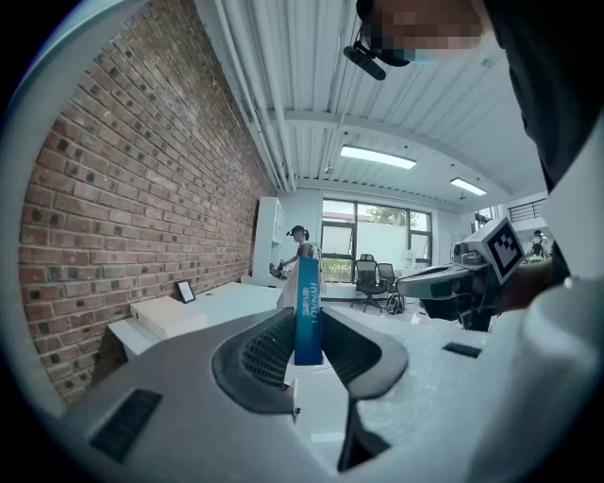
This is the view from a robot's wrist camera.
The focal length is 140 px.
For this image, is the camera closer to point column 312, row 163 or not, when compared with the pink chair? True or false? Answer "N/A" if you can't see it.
N/A

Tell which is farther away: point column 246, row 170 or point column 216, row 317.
point column 246, row 170

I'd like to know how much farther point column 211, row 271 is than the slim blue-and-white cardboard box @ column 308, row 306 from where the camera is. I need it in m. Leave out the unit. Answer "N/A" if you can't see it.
0.99

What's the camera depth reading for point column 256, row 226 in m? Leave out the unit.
2.15

